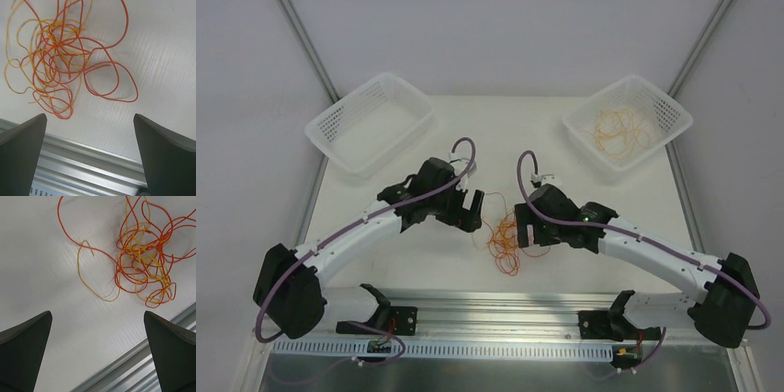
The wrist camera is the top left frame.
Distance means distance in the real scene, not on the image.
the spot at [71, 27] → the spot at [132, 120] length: 6.8 in
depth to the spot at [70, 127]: 11.1 in
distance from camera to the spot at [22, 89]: 10.6 in
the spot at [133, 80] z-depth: 9.8 in
